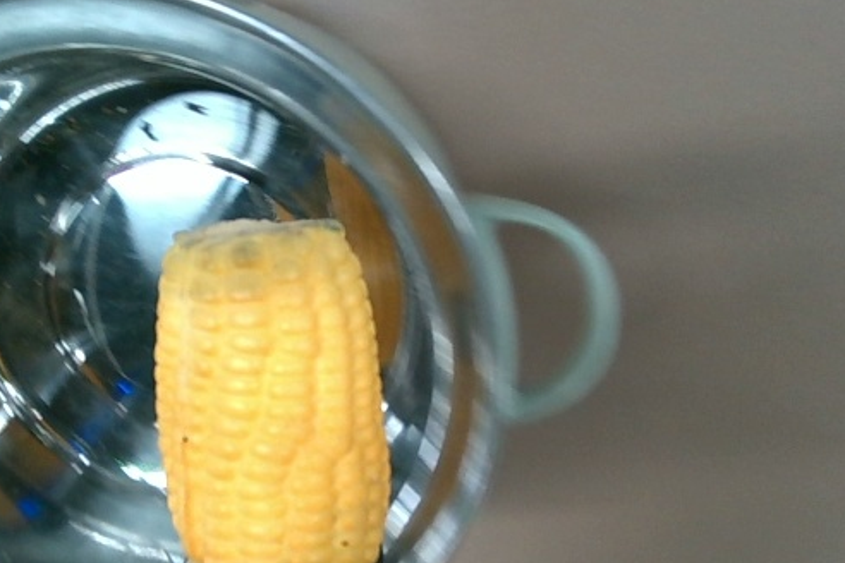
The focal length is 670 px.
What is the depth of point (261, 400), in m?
0.12
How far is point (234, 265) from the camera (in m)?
0.12
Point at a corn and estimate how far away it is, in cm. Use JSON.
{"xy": [268, 381], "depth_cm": 11.9}
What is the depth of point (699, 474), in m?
0.36
